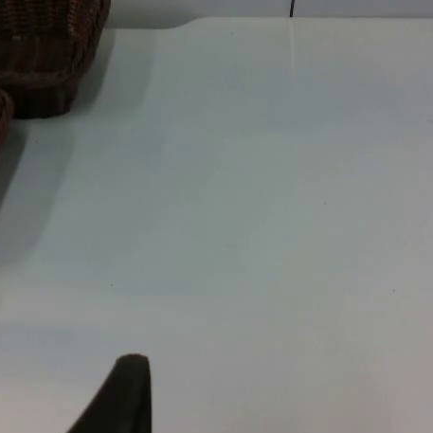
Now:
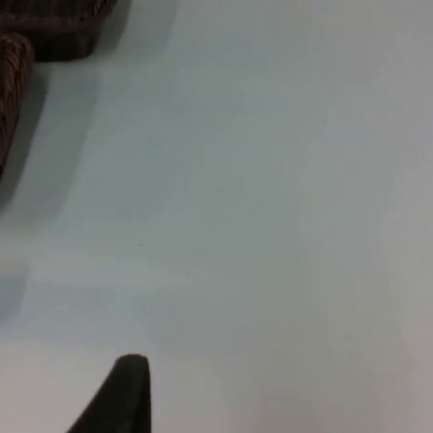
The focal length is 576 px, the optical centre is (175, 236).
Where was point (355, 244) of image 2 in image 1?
[324, 282]
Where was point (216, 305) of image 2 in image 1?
[187, 342]
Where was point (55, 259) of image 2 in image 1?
[25, 299]
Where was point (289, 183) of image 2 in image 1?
[258, 226]
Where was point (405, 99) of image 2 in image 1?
[366, 151]
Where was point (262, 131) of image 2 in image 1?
[232, 180]
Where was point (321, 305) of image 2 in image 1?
[292, 340]
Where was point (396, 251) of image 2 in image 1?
[363, 288]
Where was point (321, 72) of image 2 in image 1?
[286, 128]
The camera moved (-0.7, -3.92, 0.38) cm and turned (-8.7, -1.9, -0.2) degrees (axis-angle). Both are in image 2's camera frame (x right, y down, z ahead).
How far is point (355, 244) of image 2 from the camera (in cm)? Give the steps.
Match in image 1: (324, 282)
Lens distortion: small
With the camera's turn undone = (324, 282) rotated by (8.7, 1.9, 0.2) degrees = (344, 195)
Parallax in y = 195 - 244 = -49 px
Pixels from centre = 195 - 236 = -41 px
Depth = (focal length * move down - pixels from centre * move ahead) / parallax = (576 * (-3.92) - (-41) * 0.38) / (-49) = (-2257.92 - (-15.58)) / (-49) = -2242.34 / (-49) = 45.8 cm
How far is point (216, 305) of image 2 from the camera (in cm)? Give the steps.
Match in image 1: (187, 342)
Lens distortion: small
With the camera's turn undone = (187, 342) rotated by (8.7, 1.9, 0.2) degrees = (206, 254)
Parallax in y = 254 - 305 = -51 px
Pixels from centre = 254 - 236 = 18 px
Depth = (focal length * move down - pixels from centre * move ahead) / parallax = (576 * (-3.92) - 18 * 0.38) / (-51) = (-2257.92 - 6.84) / (-51) = -2264.76 / (-51) = 44.4 cm
